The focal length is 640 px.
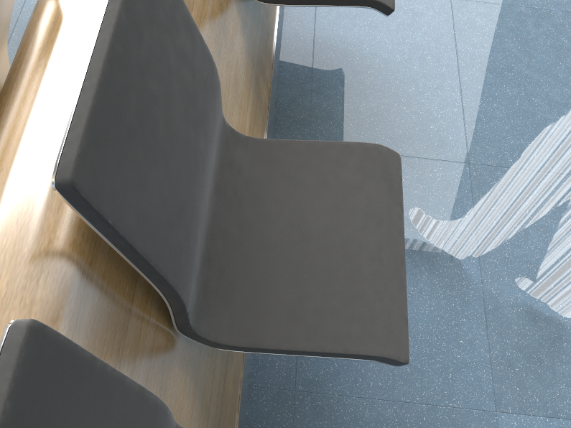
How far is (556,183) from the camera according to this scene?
4.56 ft

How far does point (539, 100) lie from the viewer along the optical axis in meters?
2.12

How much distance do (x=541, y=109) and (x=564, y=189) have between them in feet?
2.63

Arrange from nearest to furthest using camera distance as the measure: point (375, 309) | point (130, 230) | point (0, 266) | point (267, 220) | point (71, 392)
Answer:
point (71, 392) → point (0, 266) → point (130, 230) → point (375, 309) → point (267, 220)

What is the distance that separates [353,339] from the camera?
1198mm

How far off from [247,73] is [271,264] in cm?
66

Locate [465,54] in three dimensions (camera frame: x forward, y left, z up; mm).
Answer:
(2191, -616, 545)

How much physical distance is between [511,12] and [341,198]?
4.55ft

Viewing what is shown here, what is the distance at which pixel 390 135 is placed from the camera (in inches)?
77.8

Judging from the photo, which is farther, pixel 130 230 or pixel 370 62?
pixel 370 62

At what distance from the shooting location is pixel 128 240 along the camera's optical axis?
2.81 ft

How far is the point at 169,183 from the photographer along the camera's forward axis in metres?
0.99

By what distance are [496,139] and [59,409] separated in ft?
5.47

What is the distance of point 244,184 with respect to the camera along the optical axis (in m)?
1.37

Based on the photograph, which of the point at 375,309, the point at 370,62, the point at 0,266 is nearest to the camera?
the point at 0,266

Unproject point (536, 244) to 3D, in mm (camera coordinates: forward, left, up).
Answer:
(1834, -709, -86)

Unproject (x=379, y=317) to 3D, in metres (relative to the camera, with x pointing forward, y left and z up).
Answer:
(1.22, -0.18, -0.20)

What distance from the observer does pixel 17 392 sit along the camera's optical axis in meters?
0.62

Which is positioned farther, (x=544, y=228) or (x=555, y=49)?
(x=555, y=49)

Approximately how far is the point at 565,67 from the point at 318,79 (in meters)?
0.87

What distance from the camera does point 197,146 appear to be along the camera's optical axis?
1.11m

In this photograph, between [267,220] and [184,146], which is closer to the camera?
[184,146]

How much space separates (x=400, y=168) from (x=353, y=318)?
39cm
